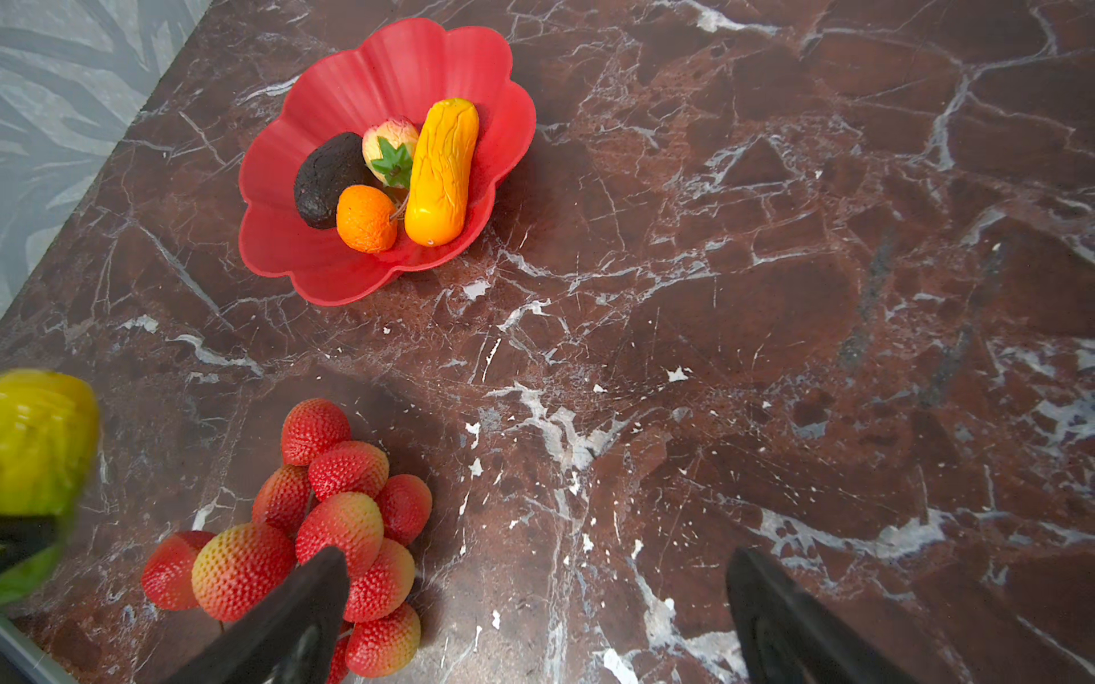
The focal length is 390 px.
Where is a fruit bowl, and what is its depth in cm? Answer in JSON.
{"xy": [416, 65], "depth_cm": 35.2}
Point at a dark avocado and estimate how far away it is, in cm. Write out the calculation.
Position in the image: (332, 169)
Edge pixels: (300, 215), (362, 146)
Span in the image = √((362 − 300)² + (215 − 146)²) = 93 px
True span ≈ 7.4 cm
Distance from the camera = focal length × true span / span in the image = 390 × 7.4 / 93 = 31.0 cm
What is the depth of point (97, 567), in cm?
30.1
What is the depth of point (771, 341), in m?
0.240
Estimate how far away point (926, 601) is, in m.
0.188
